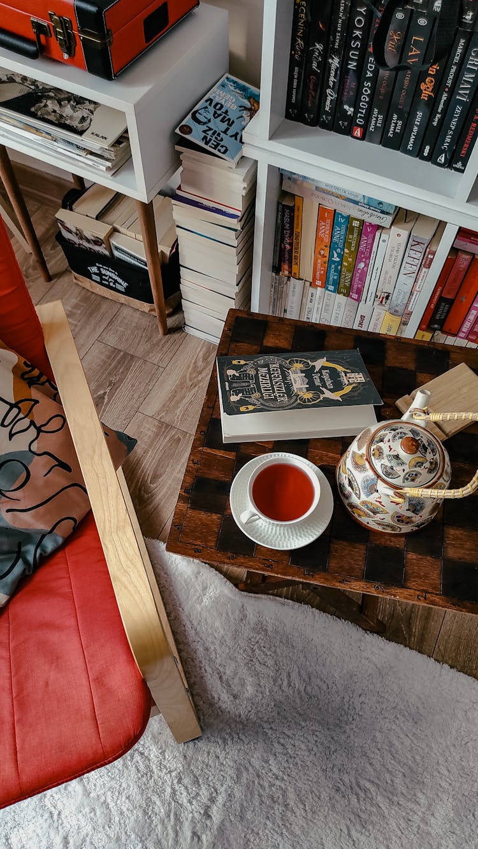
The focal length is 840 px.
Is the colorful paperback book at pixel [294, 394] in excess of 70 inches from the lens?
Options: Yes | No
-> No
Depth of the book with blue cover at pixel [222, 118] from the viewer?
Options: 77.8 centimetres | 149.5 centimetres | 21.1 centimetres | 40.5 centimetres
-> 149.5 centimetres
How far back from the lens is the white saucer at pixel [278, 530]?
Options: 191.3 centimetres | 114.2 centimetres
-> 114.2 centimetres
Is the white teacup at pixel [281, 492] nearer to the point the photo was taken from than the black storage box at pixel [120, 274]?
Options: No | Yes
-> Yes
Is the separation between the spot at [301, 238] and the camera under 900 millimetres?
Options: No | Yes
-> No
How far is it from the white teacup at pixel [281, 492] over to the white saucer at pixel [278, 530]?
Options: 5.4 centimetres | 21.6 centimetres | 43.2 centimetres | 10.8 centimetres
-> 5.4 centimetres
